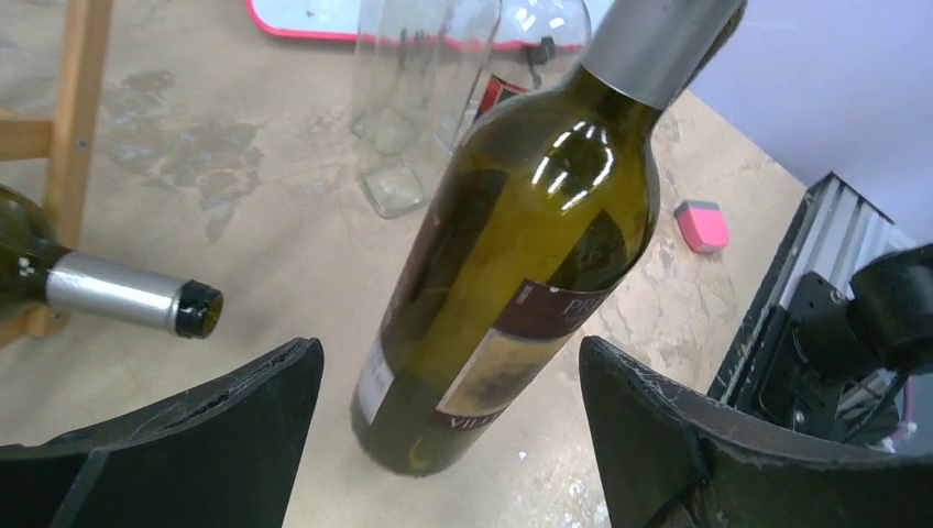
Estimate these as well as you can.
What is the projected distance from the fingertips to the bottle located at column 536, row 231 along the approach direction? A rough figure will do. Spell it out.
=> twenty millimetres
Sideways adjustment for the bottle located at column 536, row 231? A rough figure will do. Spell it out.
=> twenty-six millimetres right
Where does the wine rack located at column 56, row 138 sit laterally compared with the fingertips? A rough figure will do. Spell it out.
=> two hundred nine millimetres left
